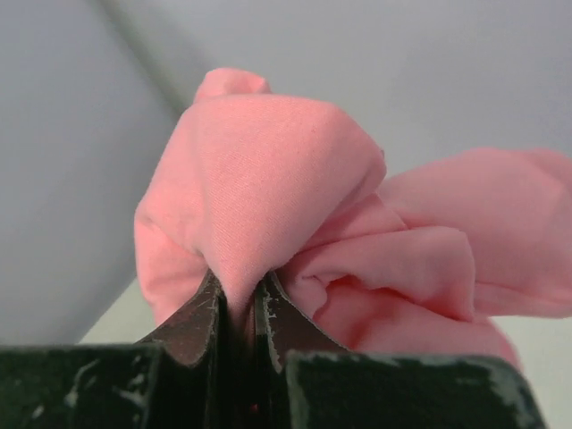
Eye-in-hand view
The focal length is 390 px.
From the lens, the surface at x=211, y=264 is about 118 mm away.
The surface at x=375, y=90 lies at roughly 539 mm from the camera.
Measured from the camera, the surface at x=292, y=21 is 530 mm away.
